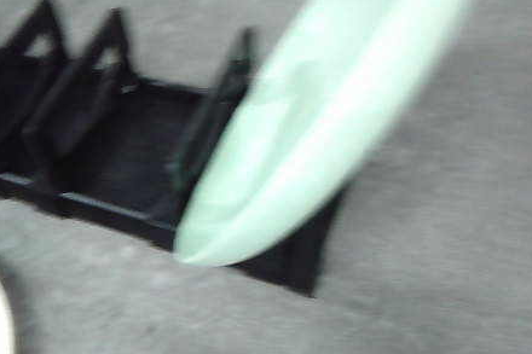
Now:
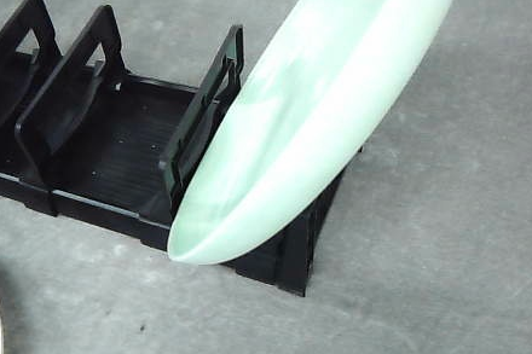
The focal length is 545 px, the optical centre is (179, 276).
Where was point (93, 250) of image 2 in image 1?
[102, 252]
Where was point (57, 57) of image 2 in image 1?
[64, 60]
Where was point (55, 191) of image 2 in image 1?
[64, 194]
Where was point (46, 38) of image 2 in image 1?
[53, 41]
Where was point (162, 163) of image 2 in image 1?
[171, 165]
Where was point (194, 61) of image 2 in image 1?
[203, 62]
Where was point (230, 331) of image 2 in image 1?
[238, 333]
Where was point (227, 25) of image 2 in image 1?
[236, 27]
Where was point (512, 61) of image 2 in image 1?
[522, 59]
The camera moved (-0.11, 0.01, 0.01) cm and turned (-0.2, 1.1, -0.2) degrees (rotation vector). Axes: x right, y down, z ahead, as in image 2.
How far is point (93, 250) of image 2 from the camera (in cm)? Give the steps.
Same point in image 1: (102, 252)
Lens distortion: small
Corrected for the turn = (102, 252) rotated by (0.2, -1.1, 0.2) degrees = (91, 250)
Parallax in x = 91 − 93 = -2 px, too small to triangulate
Depth by eye ≈ 34.6 cm
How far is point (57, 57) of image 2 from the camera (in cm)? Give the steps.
Same point in image 1: (64, 60)
Lens distortion: small
Corrected for the turn = (64, 60) rotated by (0.2, -1.1, 0.2) degrees = (54, 56)
Parallax in x = 54 − 57 = -3 px, too small to triangulate
Depth by eye ≈ 39.5 cm
